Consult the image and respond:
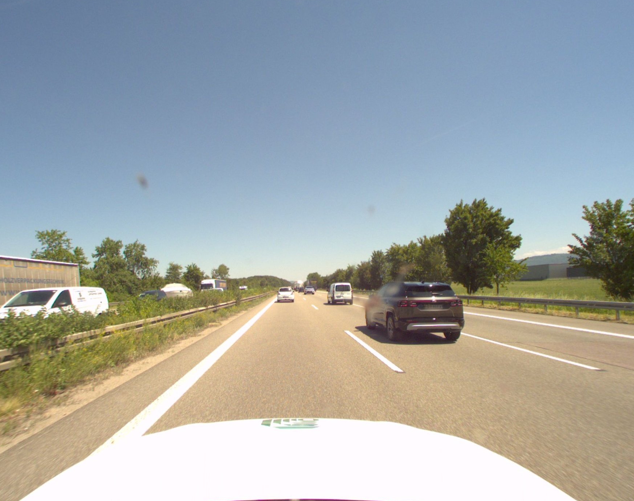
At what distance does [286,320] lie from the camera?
637 inches

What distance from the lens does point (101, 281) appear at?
49802 millimetres

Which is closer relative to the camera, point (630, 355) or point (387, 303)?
point (630, 355)

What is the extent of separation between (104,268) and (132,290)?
6.00 metres

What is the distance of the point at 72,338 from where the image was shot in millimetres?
5946

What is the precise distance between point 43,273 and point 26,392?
869 inches

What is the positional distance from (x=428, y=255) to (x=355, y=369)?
146ft

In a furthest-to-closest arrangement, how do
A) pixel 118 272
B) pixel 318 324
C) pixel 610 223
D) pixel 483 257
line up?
pixel 118 272, pixel 483 257, pixel 610 223, pixel 318 324

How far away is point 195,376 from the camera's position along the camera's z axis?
5.78 meters

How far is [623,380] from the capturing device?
5.74m

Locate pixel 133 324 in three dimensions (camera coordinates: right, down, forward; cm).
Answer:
(-449, 178, 808)

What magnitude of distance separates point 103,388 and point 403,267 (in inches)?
2061

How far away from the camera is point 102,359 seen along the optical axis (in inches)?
220

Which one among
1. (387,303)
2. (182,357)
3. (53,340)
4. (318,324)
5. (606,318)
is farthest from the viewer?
(606,318)

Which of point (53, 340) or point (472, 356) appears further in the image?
point (472, 356)

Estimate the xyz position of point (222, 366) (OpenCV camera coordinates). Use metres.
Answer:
(-1.88, 2.24, 6.63)

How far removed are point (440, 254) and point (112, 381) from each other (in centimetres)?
4651

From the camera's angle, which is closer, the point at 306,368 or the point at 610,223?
the point at 306,368

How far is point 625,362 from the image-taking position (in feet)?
23.3

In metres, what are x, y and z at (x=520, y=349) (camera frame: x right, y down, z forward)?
(4.69, 2.30, 8.50)

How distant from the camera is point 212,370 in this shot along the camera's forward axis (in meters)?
6.21

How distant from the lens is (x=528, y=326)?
12970mm

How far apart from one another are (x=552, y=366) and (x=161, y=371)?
284 inches
